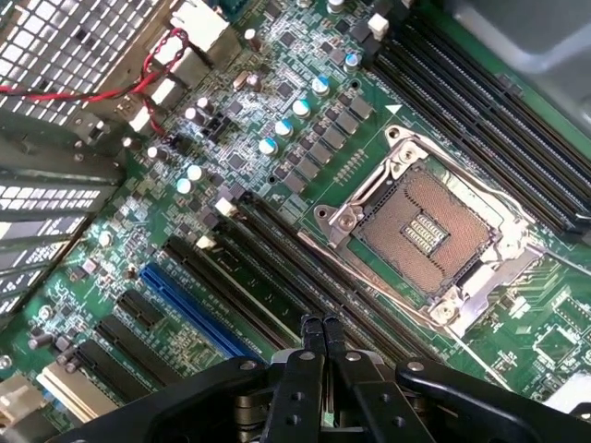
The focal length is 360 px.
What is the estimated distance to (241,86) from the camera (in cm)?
19.5

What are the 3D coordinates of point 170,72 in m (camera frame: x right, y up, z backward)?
(-0.060, 0.074, -0.174)

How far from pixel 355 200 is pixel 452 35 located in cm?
9.8

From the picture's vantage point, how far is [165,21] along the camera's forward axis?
16.7 cm

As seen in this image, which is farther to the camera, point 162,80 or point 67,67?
point 162,80

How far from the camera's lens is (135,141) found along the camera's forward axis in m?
0.196

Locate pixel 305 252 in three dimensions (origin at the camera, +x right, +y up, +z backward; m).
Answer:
(0.005, -0.014, -0.193)

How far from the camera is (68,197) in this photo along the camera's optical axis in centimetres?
17.2

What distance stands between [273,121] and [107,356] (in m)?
0.165

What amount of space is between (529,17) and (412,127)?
0.066 m

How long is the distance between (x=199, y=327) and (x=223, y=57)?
0.142 metres

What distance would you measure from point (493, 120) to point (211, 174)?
15.0 cm

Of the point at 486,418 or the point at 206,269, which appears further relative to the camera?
the point at 206,269

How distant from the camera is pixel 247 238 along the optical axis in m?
0.197

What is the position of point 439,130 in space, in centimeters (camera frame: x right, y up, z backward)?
(7.5, 4.9, -18.8)

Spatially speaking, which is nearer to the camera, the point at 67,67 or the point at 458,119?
the point at 67,67

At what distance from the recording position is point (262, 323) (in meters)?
0.193

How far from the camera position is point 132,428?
0.074m

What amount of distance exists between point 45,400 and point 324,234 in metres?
0.193

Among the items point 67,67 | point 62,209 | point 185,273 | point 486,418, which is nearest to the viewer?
point 486,418

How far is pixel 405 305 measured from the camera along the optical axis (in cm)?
18.5

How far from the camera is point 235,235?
0.196 m

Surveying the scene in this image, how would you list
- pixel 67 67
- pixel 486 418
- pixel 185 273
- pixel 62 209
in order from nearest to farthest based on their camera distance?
pixel 486 418 < pixel 67 67 < pixel 62 209 < pixel 185 273
